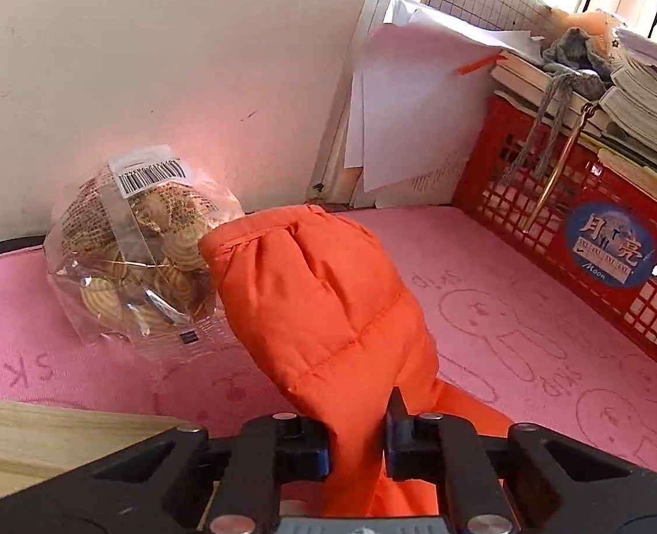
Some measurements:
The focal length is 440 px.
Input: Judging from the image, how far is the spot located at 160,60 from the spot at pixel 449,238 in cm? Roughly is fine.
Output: 29 cm.
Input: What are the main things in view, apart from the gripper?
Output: Orange padded fabric item, clear bag of round snacks, red basket, books, papers, pink mat
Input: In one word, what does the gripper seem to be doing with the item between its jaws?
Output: Grasping
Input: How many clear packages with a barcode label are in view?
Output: One
